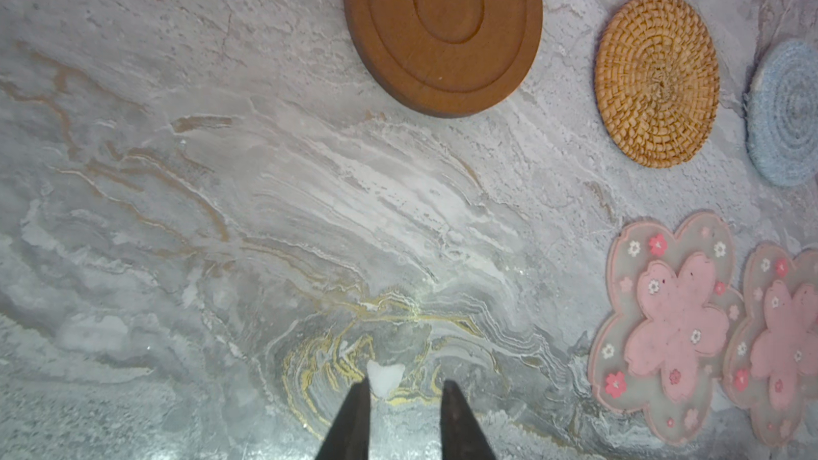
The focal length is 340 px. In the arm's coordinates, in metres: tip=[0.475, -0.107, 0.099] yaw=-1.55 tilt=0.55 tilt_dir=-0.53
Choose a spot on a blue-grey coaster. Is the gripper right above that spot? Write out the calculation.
Blue-grey coaster: pixel (792, 110)
Where the gripper would land: (351, 308)
Offset right in the image ≈ 0.341 m
Offset up in the image ≈ 0.116 m
Image right, in the arm's axes = (cos(yaw), sin(yaw)) = (cos(-1.55), sin(-1.55)) = (0.021, -1.000)
Image up, in the arm's axes = (-sin(yaw), cos(yaw)) = (1.000, 0.021)
Move = offset right · image right + offset up · image up = 0.341 · (0.021, -1.000) + 0.116 · (1.000, 0.021) = (0.123, -0.339) m
New position = tip + move = (0.475, -0.107) + (0.123, -0.339) = (0.598, -0.446) m
Length of the move = √(0.123² + (-0.339)²) = 0.361 m
Lined up (within 0.02 m)? 0.361 ≥ 0.02, so no
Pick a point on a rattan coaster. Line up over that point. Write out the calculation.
Rattan coaster: pixel (656, 57)
Where the gripper would land: (351, 308)
Offset right in the image ≈ 0.201 m
Offset up in the image ≈ 0.139 m
Image right, in the arm's axes = (cos(yaw), sin(yaw)) = (cos(-1.55), sin(-1.55)) = (0.021, -1.000)
Image up, in the arm's axes = (-sin(yaw), cos(yaw)) = (1.000, 0.021)
Move = offset right · image right + offset up · image up = 0.201 · (0.021, -1.000) + 0.139 · (1.000, 0.021) = (0.143, -0.198) m
New position = tip + move = (0.475, -0.107) + (0.143, -0.198) = (0.618, -0.305) m
Length of the move = √(0.143² + (-0.198)²) = 0.244 m
Lined up before moving (within 0.02 m)? 0.244 ≥ 0.02, so no
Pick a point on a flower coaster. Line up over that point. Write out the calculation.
Flower coaster: pixel (659, 345)
Where the gripper would land: (351, 308)
Offset right in the image ≈ 0.213 m
Offset up in the image ≈ -0.043 m
Image right, in the arm's axes = (cos(yaw), sin(yaw)) = (cos(-1.55), sin(-1.55)) = (0.021, -1.000)
Image up, in the arm's axes = (-sin(yaw), cos(yaw)) = (1.000, 0.021)
Move = offset right · image right + offset up · image up = 0.213 · (0.021, -1.000) + (-0.043) · (1.000, 0.021) = (-0.039, -0.214) m
New position = tip + move = (0.475, -0.107) + (-0.039, -0.214) = (0.436, -0.321) m
Length of the move = √((-0.039)² + (-0.214)²) = 0.218 m
Lined up before moving (within 0.02 m)? 0.218 ≥ 0.02, so no
